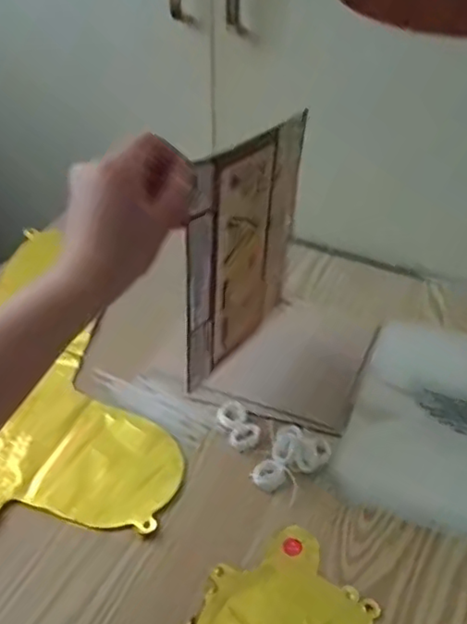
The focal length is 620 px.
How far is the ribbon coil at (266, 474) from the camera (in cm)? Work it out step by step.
Opposite edges: (257, 488), (282, 464)
Physical size ≈ 2.8 cm
Size in pixels = sqrt((282 - 257)^2 + (488 - 464)^2) = 35 px
Depth = focal length * physical size / size in pixels = 620 * 2.8 / 35 = 49.6 cm
